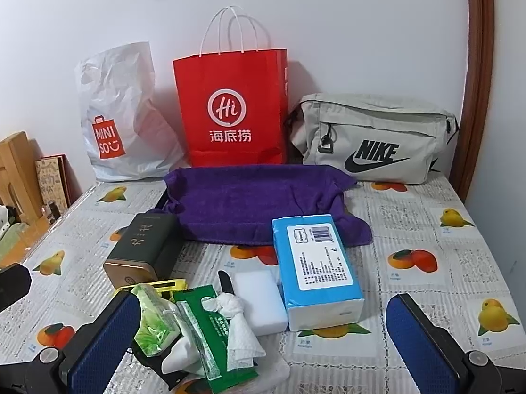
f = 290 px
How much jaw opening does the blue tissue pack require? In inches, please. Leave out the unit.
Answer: 3.4
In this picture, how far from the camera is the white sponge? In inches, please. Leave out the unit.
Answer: 13.1
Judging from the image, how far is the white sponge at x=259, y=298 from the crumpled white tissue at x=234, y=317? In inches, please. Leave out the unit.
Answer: 1.7
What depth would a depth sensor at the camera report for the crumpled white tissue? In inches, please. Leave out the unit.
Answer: 11.9
